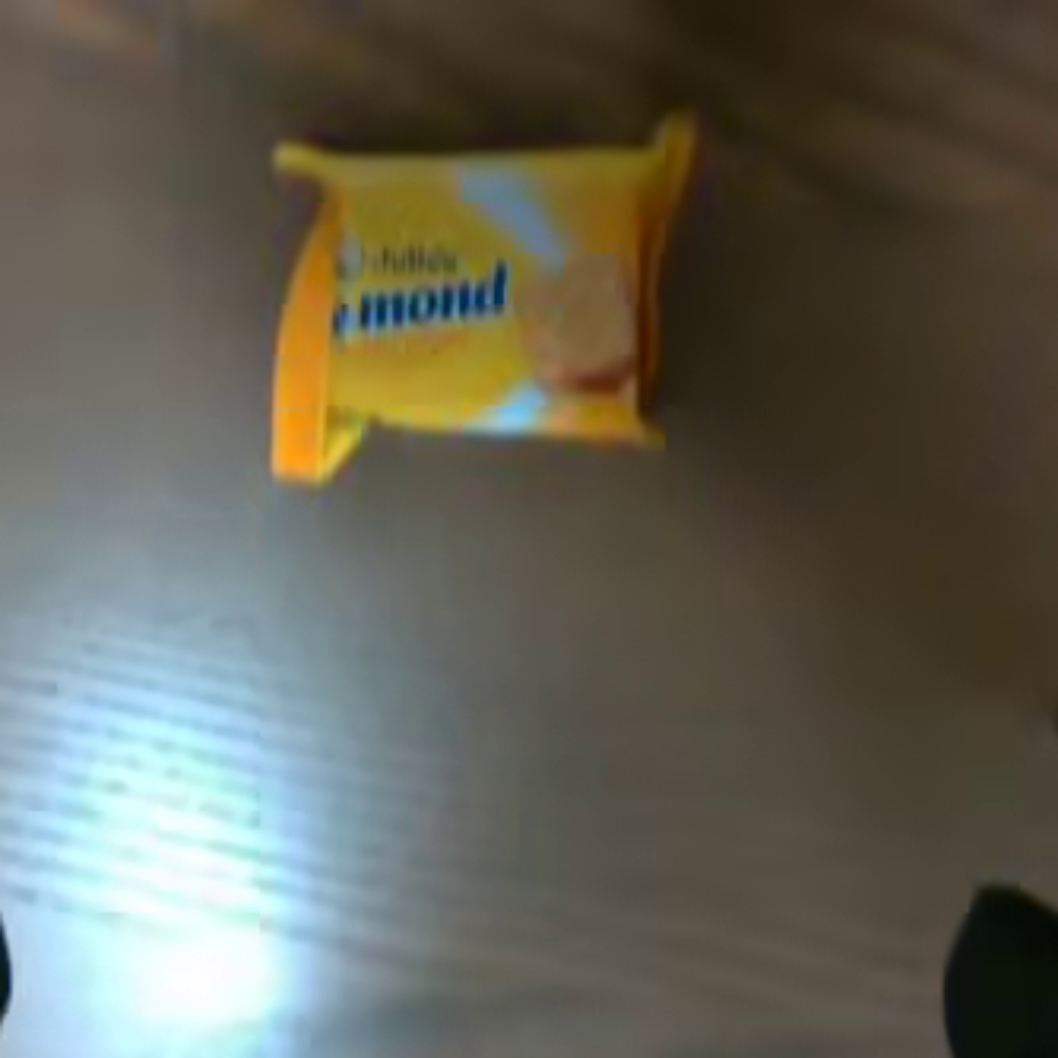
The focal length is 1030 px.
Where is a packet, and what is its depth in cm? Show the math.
Location: (473, 296)
Edge pixels: (284, 315), (654, 287)
Span in pixels = sqrt((654 - 284)^2 + (315 - 287)^2) = 371 px
Physical span ≈ 6.9 cm
Distance = focal length * physical span / span in pixels = 1030 * 6.9 / 371 = 19.2 cm
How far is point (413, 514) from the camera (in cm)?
21.5
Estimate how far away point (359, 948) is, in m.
0.232
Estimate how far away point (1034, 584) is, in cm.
23.0
